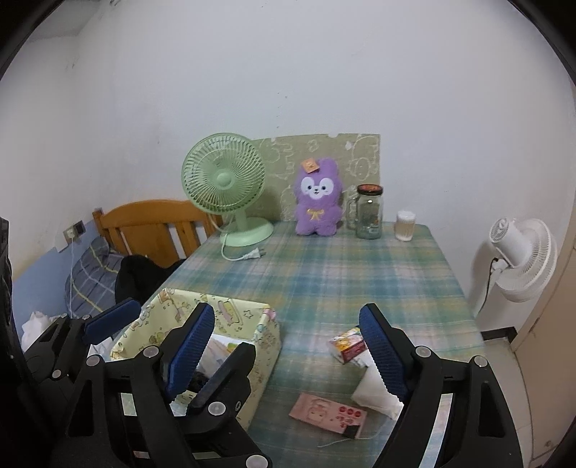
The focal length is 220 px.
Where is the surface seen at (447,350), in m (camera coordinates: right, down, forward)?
(0.261, 0.165, 0.260)

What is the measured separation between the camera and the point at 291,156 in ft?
2.113

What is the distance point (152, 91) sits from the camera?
0.592 m

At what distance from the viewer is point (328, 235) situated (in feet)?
2.072

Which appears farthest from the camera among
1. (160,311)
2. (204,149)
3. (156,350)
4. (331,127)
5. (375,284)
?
(331,127)

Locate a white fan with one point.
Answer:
(522, 259)

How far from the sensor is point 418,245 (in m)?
0.529

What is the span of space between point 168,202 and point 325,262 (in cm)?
68.1

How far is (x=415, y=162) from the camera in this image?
1.808 feet

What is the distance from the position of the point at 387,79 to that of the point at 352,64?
109 millimetres

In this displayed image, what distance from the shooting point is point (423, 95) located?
436 mm

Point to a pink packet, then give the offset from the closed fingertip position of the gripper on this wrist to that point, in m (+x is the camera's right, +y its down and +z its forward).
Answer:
(328, 414), offset (0.051, 0.171, 0.087)

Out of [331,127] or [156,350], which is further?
[331,127]

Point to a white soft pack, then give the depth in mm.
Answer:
(374, 392), 218 mm

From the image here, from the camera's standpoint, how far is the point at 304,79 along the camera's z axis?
1.663 feet

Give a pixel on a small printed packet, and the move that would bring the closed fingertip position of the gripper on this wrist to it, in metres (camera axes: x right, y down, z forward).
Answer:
[347, 347], offset (0.081, 0.097, 0.138)

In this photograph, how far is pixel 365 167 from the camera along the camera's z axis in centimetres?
60.6

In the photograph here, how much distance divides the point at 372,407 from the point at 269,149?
2.258ft

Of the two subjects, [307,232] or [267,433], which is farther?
[307,232]

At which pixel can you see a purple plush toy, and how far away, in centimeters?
(319, 198), 59.3 centimeters

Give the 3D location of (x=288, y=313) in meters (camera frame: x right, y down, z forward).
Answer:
(0.005, 0.121, 0.396)

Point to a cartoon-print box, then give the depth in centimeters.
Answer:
(268, 342), 27.0 centimeters

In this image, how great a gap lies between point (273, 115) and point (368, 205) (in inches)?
15.22
